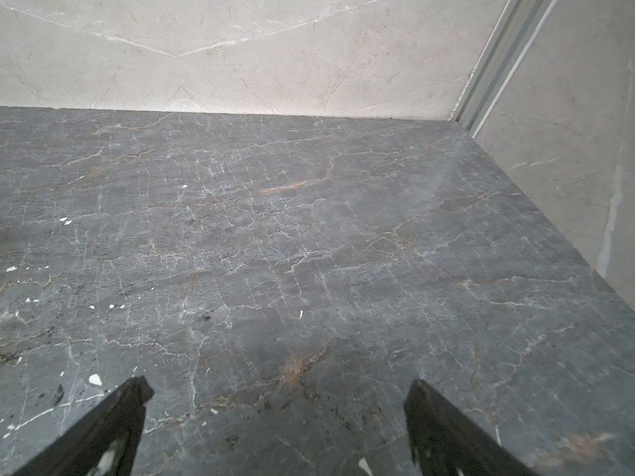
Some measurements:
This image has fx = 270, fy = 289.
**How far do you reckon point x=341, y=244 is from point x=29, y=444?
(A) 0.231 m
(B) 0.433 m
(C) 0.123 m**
(A)

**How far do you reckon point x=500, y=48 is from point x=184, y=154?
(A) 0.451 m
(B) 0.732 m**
(A)

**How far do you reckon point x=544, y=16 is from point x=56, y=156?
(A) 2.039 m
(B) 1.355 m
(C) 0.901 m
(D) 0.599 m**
(D)

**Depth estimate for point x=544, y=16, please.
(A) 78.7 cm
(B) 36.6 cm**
(B)

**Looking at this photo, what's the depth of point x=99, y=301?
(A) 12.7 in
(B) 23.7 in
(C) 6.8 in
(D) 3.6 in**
(C)

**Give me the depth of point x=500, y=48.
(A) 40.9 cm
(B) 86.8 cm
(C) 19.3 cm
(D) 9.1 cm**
(A)

